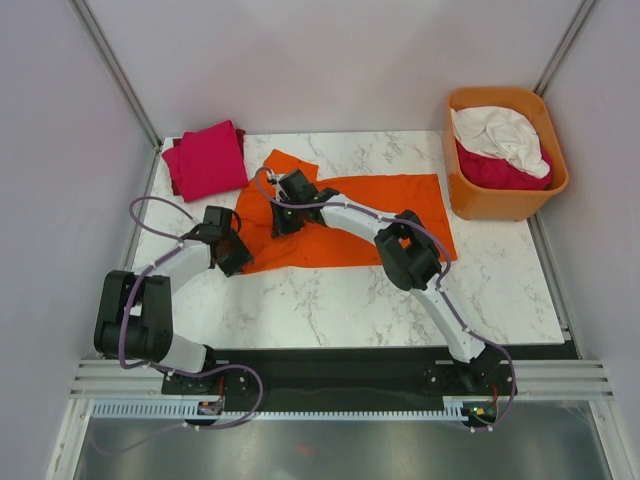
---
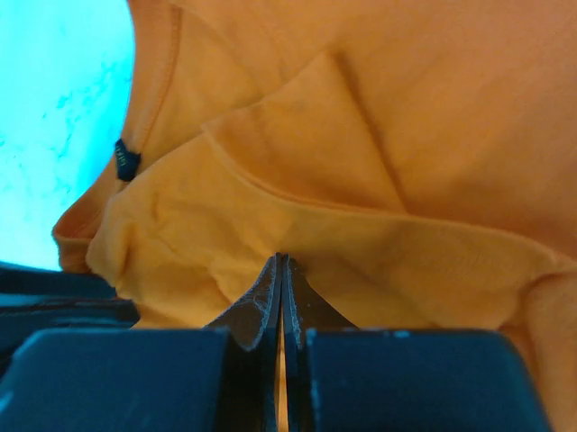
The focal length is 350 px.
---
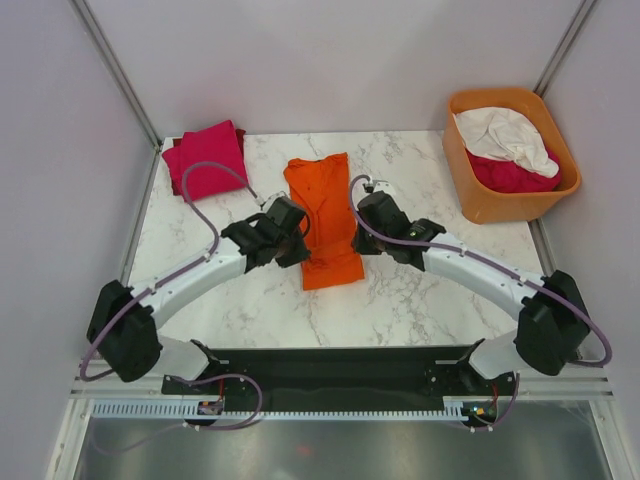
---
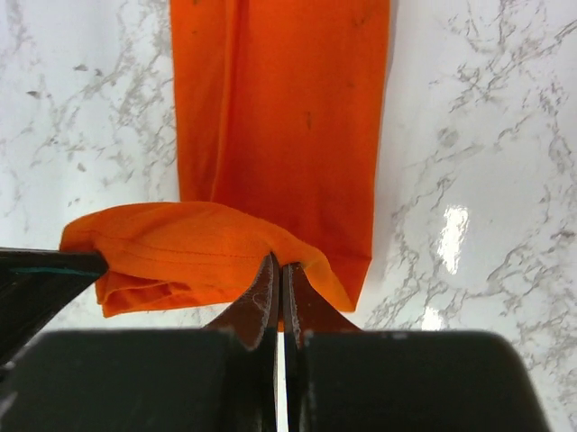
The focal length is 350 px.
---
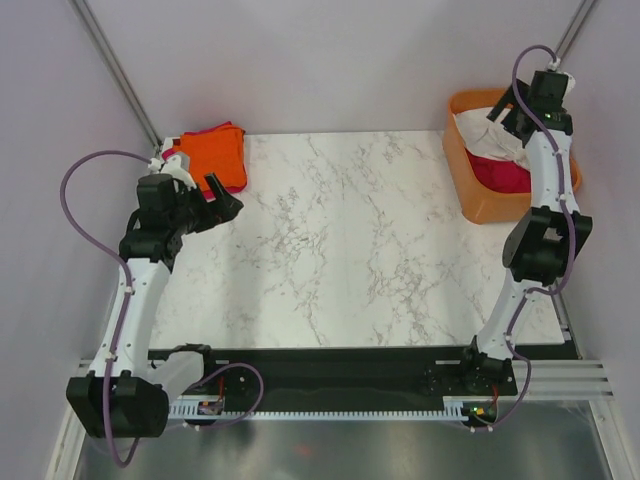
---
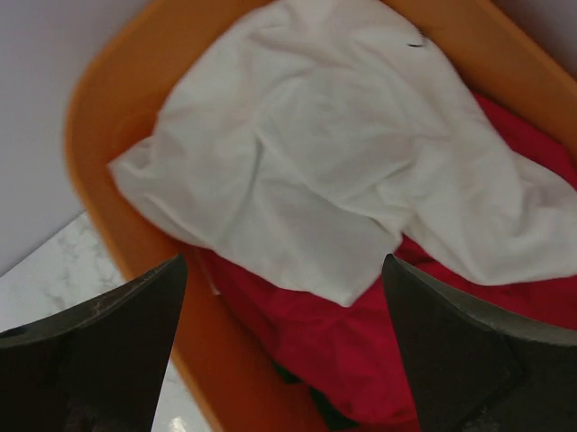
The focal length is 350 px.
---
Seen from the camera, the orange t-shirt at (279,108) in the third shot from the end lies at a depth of 25.4 cm.
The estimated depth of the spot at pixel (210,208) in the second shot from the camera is 15.4 cm.
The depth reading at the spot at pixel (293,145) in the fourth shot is 25.8 cm.
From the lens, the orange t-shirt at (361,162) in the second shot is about 12.5 cm away.
